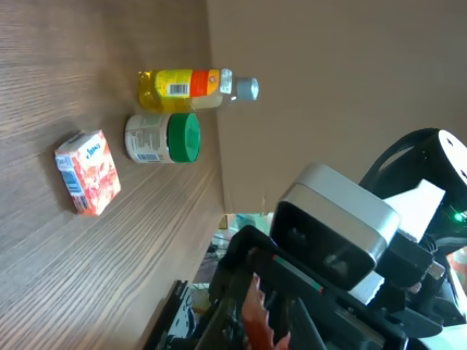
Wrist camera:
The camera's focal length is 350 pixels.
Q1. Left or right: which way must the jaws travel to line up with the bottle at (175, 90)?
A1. left

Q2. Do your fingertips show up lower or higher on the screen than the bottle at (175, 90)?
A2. lower

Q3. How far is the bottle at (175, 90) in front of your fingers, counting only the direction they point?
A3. ~42.2 centimetres

